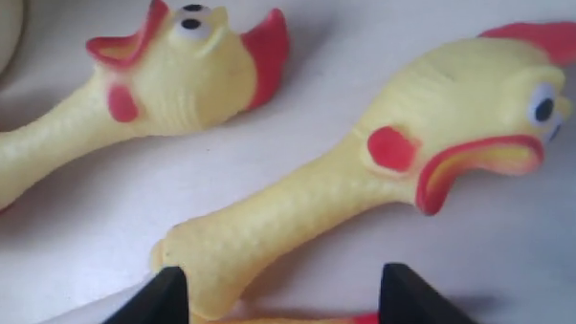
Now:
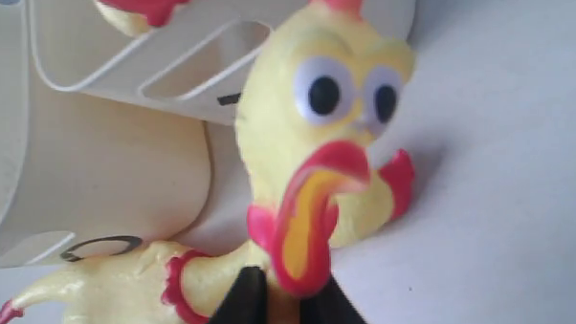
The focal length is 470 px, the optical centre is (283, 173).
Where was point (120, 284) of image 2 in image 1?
out of view
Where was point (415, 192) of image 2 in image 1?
[286, 76]
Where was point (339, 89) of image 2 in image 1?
moved
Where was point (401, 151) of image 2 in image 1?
[276, 12]
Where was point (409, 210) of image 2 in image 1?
[273, 98]
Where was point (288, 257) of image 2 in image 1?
moved
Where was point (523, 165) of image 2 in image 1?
[422, 54]
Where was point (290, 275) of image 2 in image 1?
moved
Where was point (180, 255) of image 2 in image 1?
out of view
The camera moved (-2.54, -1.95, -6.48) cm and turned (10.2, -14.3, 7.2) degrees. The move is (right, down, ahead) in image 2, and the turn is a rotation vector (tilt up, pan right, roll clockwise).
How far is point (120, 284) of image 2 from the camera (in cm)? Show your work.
In image 1: out of view, so can't triangulate
Estimated depth ≈ 33.0 cm
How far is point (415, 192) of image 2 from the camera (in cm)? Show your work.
In image 1: (286, 76)
Lens distortion: small
With the camera's turn undone = (286, 76) rotated by (-10.2, 14.3, -7.2) degrees = (397, 153)
Shift in y = 153 - 192 = -39 px
Pixels from centre = 153 - 173 = -20 px
Depth = (focal length · move down - pixels from centre · move ahead) / shift = (470 · (-1.95) - (-20) · (-6.48)) / (-39) = (-916.5 - 129.6) / (-39) = -1046.1 / (-39) = 26.8 cm
